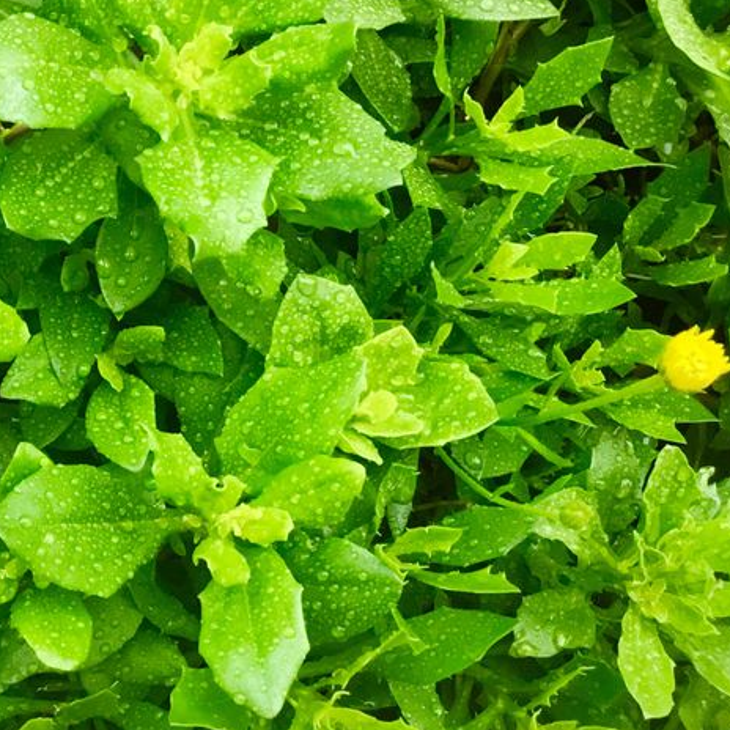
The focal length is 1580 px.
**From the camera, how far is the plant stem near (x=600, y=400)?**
64.8cm

